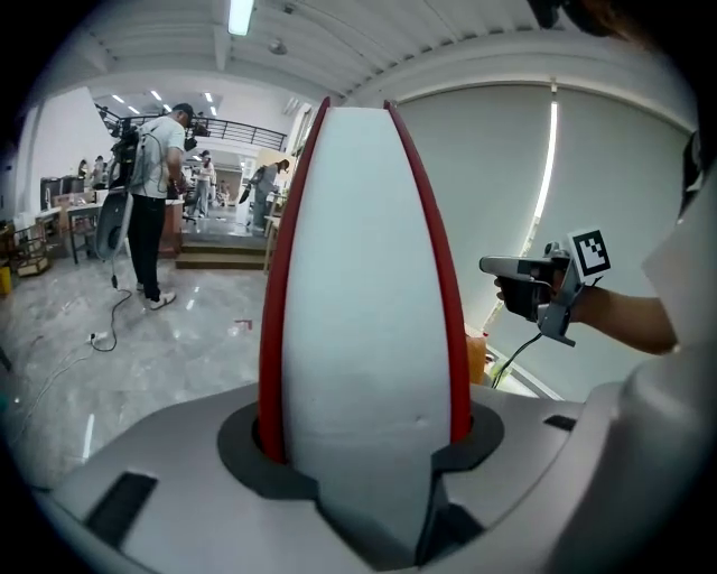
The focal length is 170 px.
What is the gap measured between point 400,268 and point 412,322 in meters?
0.02

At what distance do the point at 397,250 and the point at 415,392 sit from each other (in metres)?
0.06

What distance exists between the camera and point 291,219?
0.07 meters

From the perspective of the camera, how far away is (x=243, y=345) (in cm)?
106.1

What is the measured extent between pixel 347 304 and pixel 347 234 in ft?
0.10

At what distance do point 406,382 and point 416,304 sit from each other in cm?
2.9

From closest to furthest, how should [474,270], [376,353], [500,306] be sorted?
1. [376,353]
2. [500,306]
3. [474,270]

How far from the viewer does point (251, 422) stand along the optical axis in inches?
2.06

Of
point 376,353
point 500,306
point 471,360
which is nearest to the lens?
point 376,353

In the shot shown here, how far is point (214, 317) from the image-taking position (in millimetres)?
1156

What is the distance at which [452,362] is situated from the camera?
0.06 meters

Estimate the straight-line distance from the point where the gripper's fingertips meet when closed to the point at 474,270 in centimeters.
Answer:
130.1

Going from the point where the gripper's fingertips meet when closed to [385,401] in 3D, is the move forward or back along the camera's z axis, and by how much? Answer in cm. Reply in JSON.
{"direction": "back", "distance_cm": 5.6}

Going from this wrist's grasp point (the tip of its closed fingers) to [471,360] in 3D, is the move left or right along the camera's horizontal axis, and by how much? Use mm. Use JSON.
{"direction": "right", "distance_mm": 468}

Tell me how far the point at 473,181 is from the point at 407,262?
149.3 cm

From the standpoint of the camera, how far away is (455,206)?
3.797 feet

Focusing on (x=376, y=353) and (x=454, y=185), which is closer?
(x=376, y=353)

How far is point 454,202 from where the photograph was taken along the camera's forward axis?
1.16 m

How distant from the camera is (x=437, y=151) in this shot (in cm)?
118.8

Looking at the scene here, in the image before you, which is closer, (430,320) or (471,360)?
(430,320)

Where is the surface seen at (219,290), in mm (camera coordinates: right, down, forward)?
(-1478, 19, 1460)

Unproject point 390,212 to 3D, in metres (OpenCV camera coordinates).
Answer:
(0.013, -0.035, 0.073)

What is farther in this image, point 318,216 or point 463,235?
point 463,235

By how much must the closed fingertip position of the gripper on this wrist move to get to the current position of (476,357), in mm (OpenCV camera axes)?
(512, 254, 538)

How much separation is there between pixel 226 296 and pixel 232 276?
466 mm

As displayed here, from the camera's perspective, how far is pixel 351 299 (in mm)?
62

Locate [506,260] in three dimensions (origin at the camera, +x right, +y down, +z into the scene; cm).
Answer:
(20.6, -4.0, 19.5)
